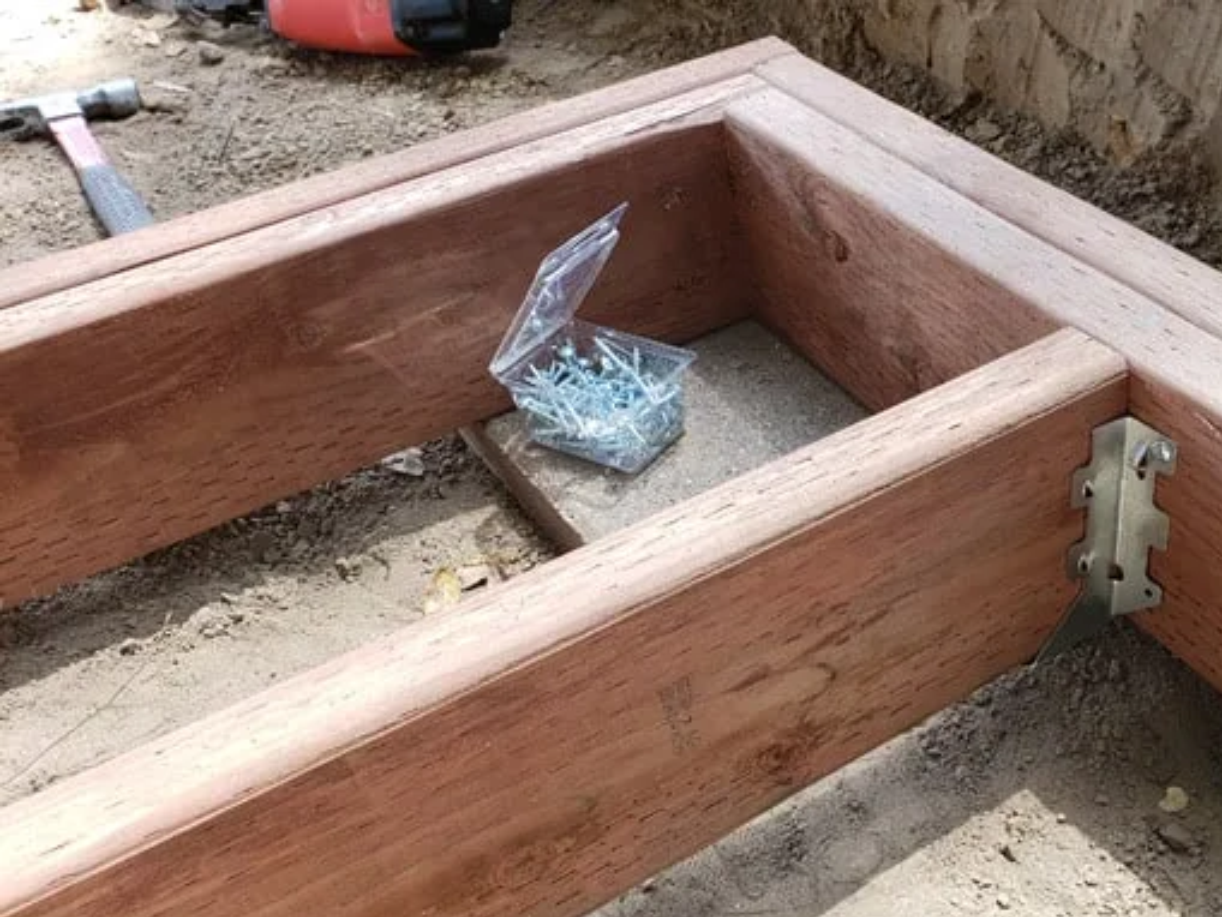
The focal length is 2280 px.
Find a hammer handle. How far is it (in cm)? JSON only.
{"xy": [102, 178], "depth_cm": 183.2}
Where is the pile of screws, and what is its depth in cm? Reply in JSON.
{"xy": [603, 399], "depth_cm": 143.2}
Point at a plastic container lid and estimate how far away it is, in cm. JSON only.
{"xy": [558, 291], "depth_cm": 140.0}
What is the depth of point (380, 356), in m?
1.371
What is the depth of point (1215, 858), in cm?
123.8
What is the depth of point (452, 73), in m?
2.085
